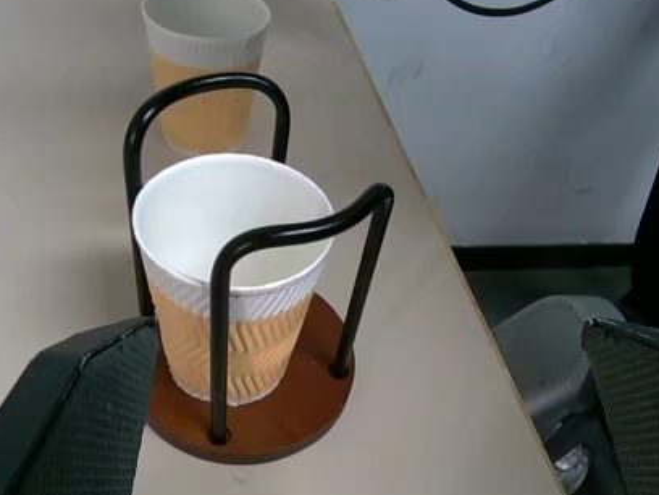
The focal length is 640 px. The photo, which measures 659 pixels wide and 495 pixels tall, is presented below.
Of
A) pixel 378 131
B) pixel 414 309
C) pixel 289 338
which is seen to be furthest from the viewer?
pixel 378 131

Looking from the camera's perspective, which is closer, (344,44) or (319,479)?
(319,479)

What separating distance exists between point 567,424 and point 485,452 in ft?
0.823

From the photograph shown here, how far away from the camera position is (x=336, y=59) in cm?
52.6

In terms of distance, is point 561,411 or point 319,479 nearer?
point 319,479

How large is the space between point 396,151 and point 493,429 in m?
0.220

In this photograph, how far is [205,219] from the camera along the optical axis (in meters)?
0.277

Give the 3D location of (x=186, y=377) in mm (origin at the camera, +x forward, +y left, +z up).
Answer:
(267, 61, -56)

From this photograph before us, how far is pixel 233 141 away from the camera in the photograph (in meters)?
0.421

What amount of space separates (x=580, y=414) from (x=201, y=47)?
383mm

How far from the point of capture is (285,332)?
9.78 inches

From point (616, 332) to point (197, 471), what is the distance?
204 millimetres

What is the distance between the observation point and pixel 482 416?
298mm

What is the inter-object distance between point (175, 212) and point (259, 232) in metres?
0.079

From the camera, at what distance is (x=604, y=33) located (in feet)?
3.384

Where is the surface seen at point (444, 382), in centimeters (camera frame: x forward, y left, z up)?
(30.9, -5.6, -6.6)

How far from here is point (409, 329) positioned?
1.088 ft

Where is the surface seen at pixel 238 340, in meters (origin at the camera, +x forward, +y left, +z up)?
(0.234, 0.034, -0.035)

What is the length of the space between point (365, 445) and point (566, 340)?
0.266 m

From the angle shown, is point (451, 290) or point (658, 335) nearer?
point (658, 335)

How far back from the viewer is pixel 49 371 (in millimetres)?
73

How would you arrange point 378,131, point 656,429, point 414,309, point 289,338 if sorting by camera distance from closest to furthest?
point 656,429 → point 289,338 → point 414,309 → point 378,131

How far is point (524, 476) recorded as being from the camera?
0.278 meters
